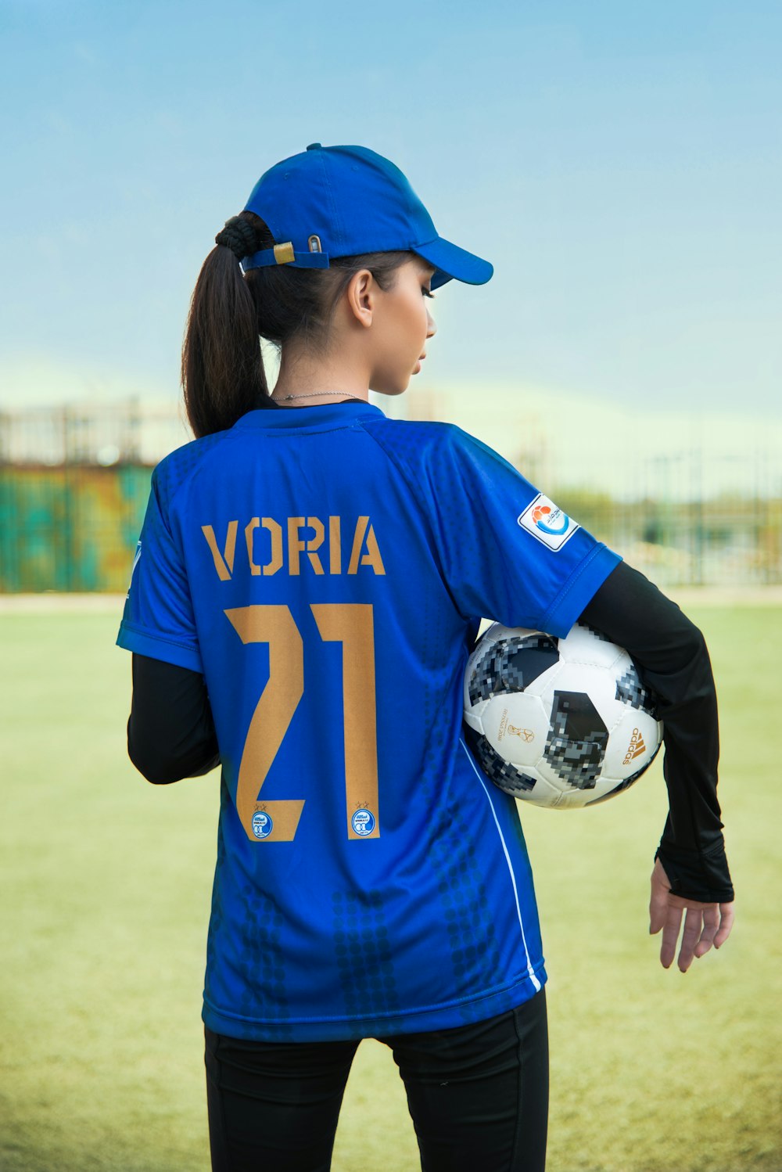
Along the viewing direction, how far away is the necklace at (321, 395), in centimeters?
approx. 181.9 centimeters
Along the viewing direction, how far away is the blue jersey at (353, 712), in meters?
approx. 1.762 meters
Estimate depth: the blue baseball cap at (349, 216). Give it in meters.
approx. 1.825 meters
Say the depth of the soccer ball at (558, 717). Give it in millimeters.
approx. 1897 millimeters
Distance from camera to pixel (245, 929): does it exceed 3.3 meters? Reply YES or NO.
NO
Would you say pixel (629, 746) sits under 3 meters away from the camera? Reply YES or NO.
YES
